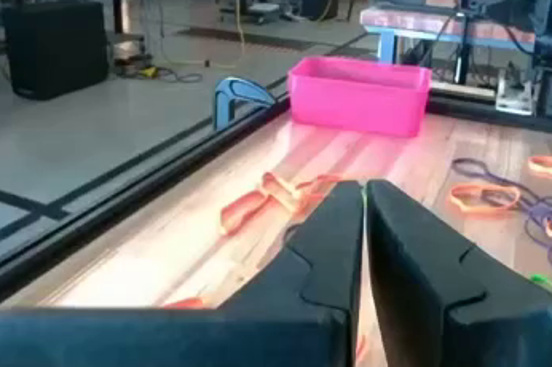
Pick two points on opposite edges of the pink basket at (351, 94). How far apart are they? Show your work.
Real size ≈ 17.5 cm
Edge pixels: (289, 87), (425, 103)
Size in pixels = √((425 - 289)² + (103 - 87)²) = 137 px
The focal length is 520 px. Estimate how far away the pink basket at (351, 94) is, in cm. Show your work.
Depth = focal length × real size / size in pixels = 520 × 17.5 / 137 = 66.4 cm
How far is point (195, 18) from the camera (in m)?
5.565
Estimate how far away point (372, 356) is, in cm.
31.4
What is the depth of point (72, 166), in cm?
246.1
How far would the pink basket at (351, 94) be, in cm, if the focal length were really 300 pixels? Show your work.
Depth = focal length × real size / size in pixels = 300 × 17.5 / 137 = 38.3 cm
